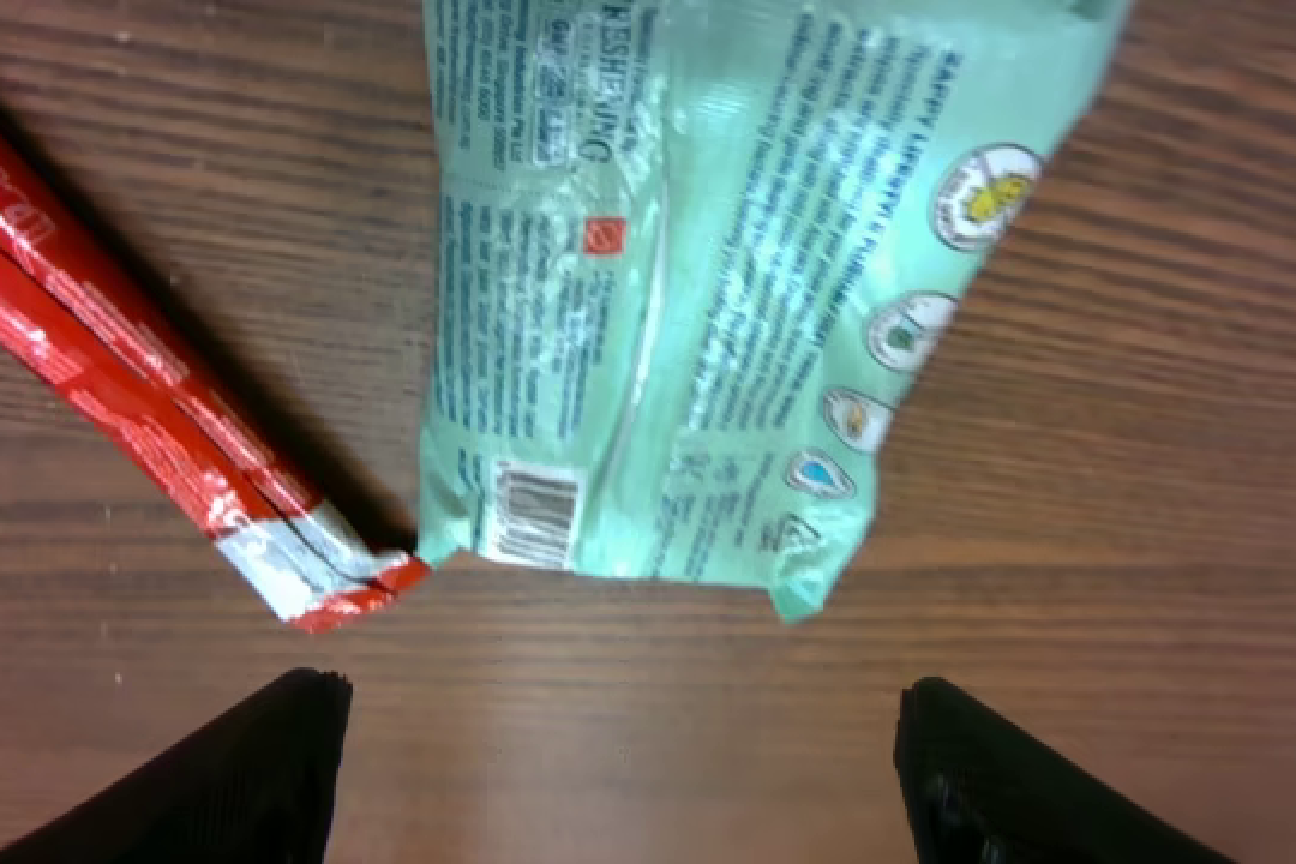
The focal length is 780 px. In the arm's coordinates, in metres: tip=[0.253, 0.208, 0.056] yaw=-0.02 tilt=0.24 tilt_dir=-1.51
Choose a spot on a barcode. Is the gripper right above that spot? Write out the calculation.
Barcode: pixel (531, 531)
Going straight down, the gripper lands at: (620, 481)
Gap right in the picture ≈ -0.017 m
Gap up in the picture ≈ -0.014 m
Picture right, in the arm's axes = (cos(yaw), sin(yaw)) = (cos(-0.02), sin(-0.02)) = (1.000, -0.020)
Picture up, in the arm's axes = (-sin(yaw), cos(yaw)) = (0.020, 1.000)
Move = gap right * picture right + gap up * picture up = -0.017 * (1.000, -0.020) + (-0.014) * (0.020, 1.000) = (-0.017, -0.014) m
Target = tip + move = (0.253, 0.208) + (-0.017, -0.014) = (0.236, 0.194) m
Distance to move = sqrt((-0.017)^2 + (-0.014)^2) = 0.022 m
Lined up (within 0.02 m)? 0.022 >= 0.02, so no
